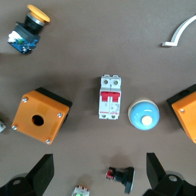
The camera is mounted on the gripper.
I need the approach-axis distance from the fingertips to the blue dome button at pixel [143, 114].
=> About 13.7 cm
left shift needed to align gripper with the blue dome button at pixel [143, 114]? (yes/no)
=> No
